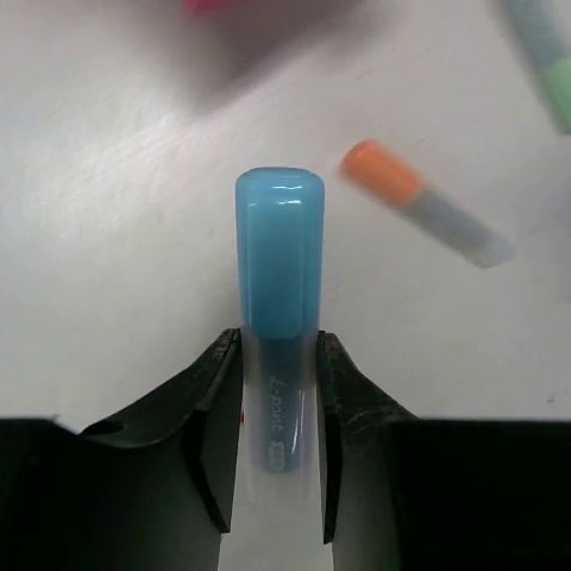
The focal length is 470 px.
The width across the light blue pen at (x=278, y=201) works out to 2.2 centimetres.
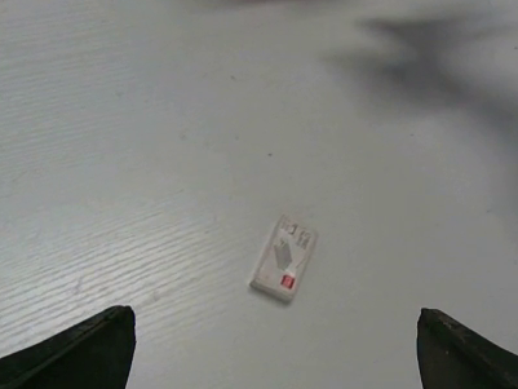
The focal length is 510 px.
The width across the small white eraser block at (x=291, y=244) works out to 3.1 centimetres.
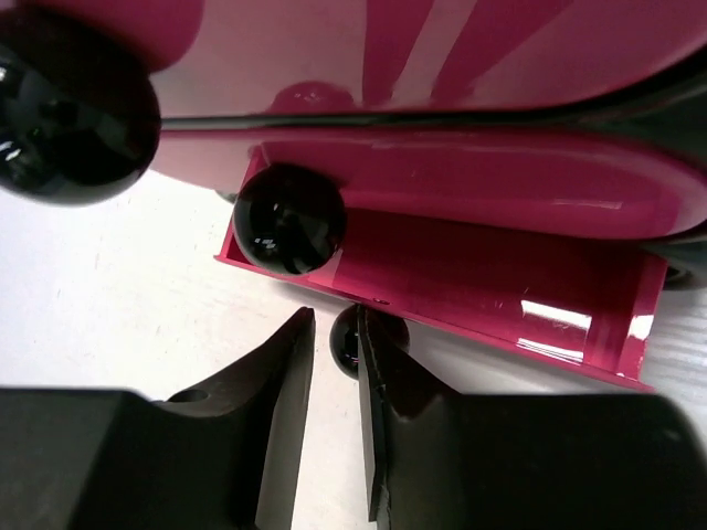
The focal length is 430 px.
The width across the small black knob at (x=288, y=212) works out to 3.0 centimetres.
